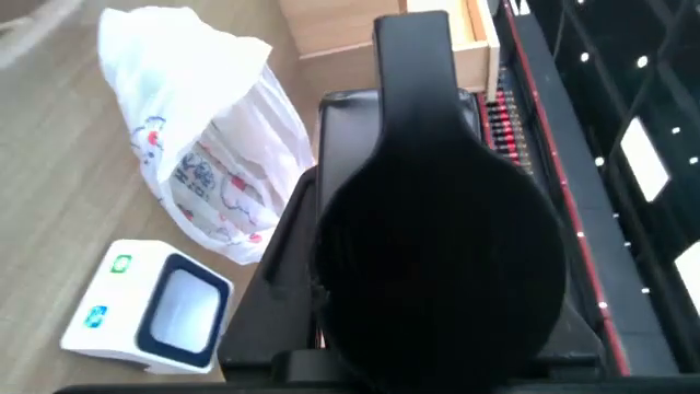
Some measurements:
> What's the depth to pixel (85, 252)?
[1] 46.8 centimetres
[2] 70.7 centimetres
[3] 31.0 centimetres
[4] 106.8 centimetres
3
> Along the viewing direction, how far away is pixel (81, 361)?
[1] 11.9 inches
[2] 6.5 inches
1
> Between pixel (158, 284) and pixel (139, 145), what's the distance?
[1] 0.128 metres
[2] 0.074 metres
1
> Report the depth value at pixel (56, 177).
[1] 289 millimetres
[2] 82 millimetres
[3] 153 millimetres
1
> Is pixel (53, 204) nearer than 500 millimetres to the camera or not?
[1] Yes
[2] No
1
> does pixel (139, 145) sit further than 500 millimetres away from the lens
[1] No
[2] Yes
1
